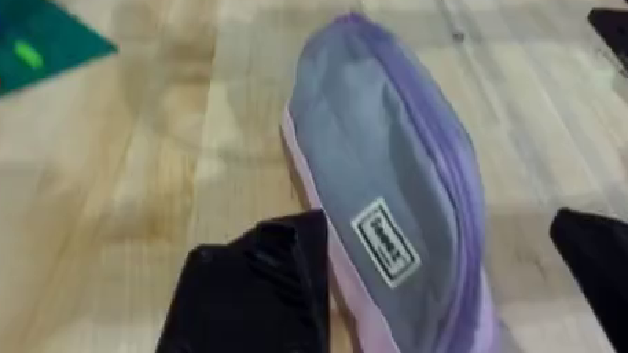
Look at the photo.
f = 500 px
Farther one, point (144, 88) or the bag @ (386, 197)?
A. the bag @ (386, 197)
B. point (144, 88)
B
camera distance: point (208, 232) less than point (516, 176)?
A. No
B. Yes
B
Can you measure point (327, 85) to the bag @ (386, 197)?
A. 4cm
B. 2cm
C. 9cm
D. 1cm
C
